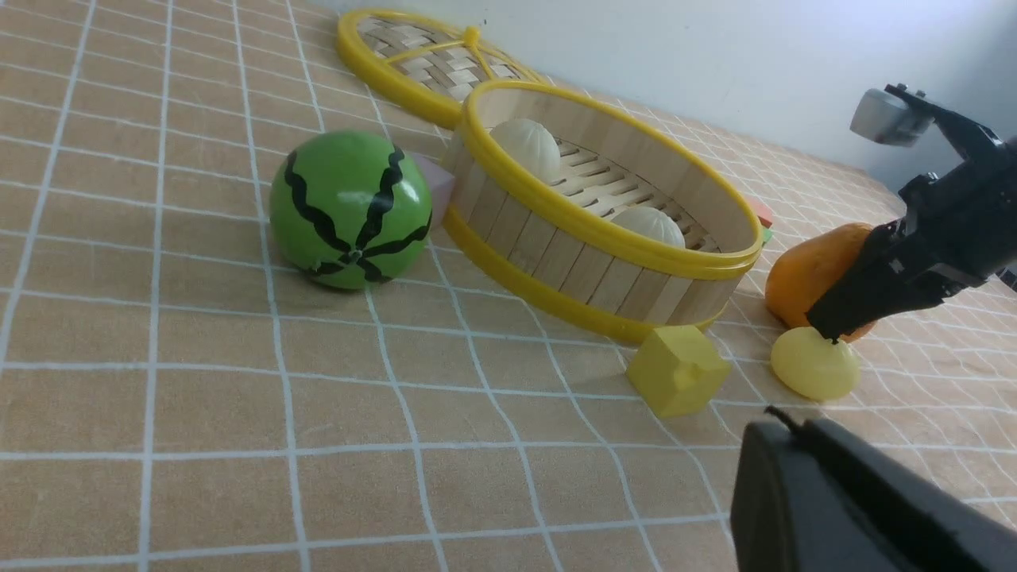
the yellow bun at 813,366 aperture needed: 3.9 centimeters
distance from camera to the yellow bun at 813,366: 44.5 centimeters
